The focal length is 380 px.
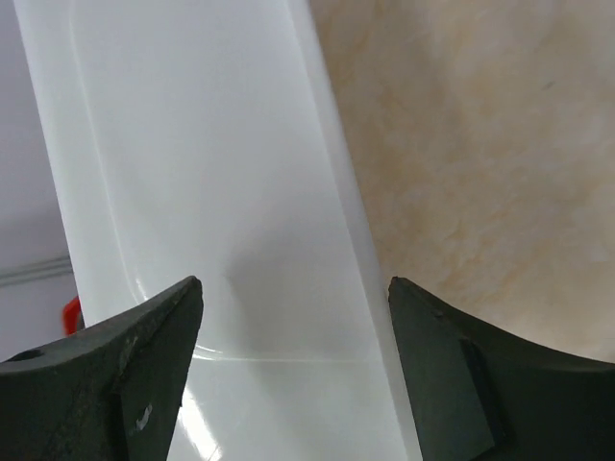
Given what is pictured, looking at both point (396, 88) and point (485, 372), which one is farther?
point (396, 88)

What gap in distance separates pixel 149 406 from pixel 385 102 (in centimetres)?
34.0

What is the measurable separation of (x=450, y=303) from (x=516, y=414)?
30.3cm

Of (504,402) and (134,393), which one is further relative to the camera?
(134,393)

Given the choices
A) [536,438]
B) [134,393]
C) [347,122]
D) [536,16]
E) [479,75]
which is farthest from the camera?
[347,122]

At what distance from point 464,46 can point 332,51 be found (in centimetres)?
15.7

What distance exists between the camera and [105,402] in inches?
2.95

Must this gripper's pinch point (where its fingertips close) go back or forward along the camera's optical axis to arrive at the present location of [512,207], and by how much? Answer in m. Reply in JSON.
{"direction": "forward", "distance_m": 0.140}

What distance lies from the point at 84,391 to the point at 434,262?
32.9 cm

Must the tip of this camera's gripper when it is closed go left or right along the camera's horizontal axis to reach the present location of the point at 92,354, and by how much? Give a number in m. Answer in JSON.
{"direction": "left", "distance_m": 0.038}

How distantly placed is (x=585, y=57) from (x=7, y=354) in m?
1.084

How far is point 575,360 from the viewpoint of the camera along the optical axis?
0.225 feet

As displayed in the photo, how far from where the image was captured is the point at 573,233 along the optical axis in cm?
26.0

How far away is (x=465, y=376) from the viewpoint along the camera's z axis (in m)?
0.082

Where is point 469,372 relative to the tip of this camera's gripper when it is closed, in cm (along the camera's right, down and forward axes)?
(3.8, 0.9, -7.0)

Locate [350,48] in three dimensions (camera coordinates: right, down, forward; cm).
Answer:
(4.4, -19.2, 38.8)

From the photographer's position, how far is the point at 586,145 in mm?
245

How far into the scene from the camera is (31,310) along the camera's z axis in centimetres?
87.4

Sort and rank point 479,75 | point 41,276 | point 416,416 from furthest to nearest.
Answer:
point 41,276 > point 479,75 > point 416,416

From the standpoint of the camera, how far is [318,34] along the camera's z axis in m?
0.418

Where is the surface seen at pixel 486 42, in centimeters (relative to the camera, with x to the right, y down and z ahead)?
(13.6, -14.5, 28.2)

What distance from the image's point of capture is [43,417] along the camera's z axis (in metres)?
0.058

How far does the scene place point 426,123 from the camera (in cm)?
33.5

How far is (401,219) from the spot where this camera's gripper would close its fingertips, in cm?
24.9

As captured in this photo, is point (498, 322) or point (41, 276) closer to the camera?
point (498, 322)

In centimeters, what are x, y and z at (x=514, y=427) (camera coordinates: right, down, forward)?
(3.6, 3.4, 6.5)

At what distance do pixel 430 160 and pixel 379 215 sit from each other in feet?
0.272
